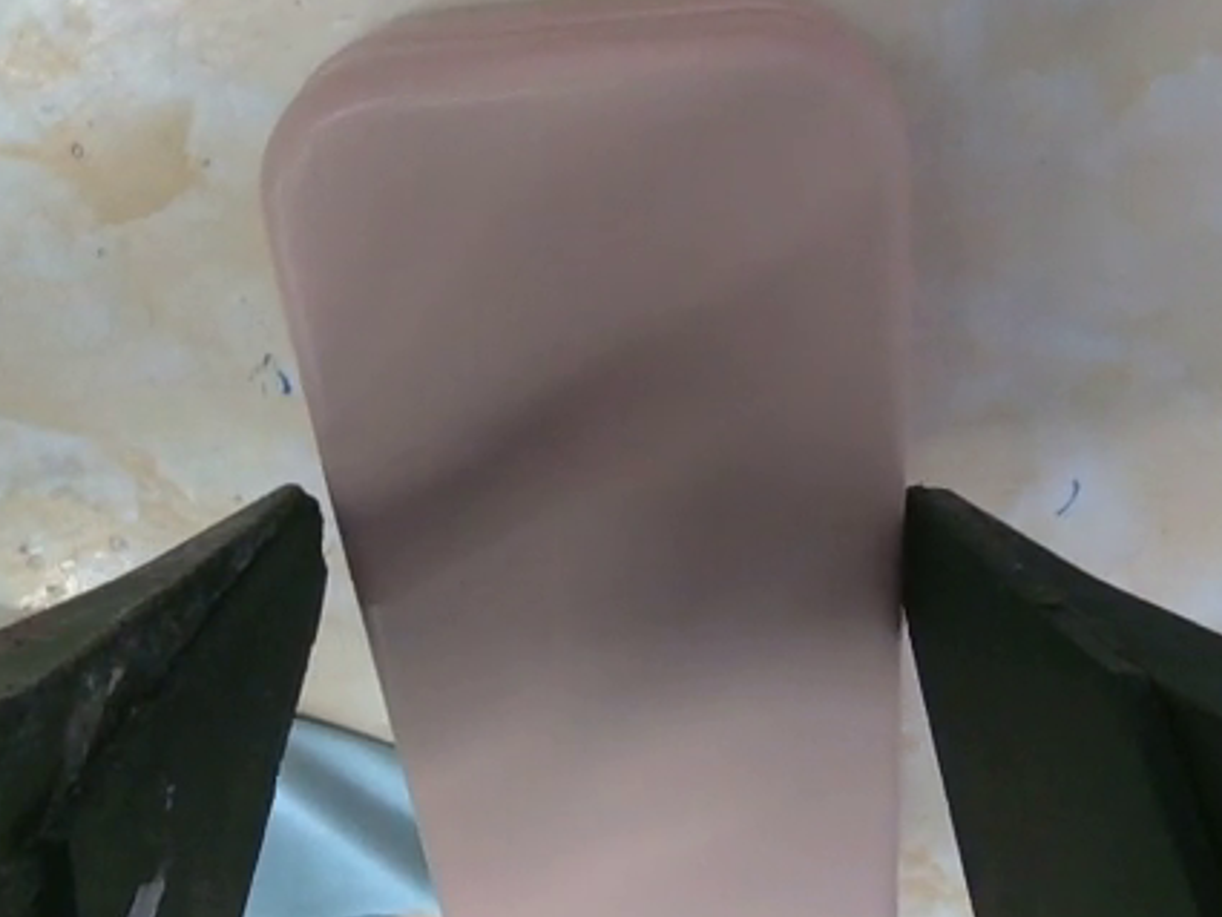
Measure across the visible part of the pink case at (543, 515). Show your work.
Actual size ≈ 6.7 cm
Opposite edges: (337, 515), (901, 515)
Size in pixels = 901 - 337 = 564 px
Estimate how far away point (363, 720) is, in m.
0.19
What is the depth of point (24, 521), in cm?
16.9
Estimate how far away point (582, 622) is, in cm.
13.9
